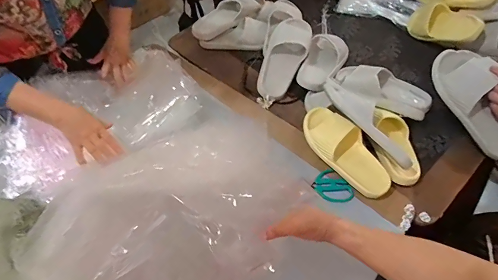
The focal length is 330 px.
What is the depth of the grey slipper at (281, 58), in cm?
99.6
